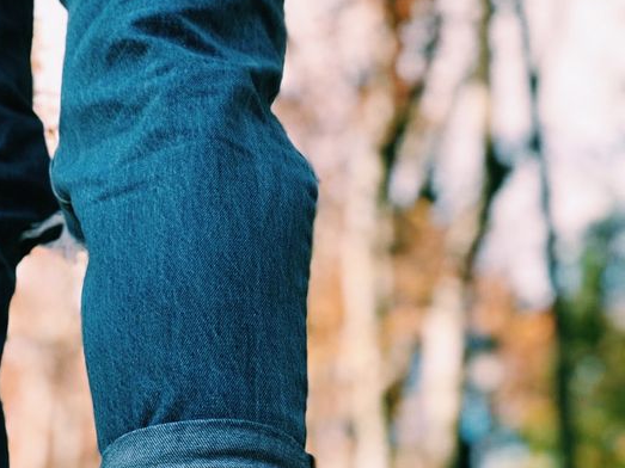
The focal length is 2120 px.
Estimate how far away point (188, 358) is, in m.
1.183
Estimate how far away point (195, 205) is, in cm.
120.4
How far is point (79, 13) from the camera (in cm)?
127.6
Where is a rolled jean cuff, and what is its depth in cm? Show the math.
Pixel: (204, 456)
Opposite edges: (102, 461), (310, 454)
Span in the image = √((310 − 102)² + (461 − 454)²) = 208 px
Actual span ≈ 11.6 cm
Distance from the camera = focal length × actual span / span in the image = 2120 × 11.6 / 208 = 118.2 cm
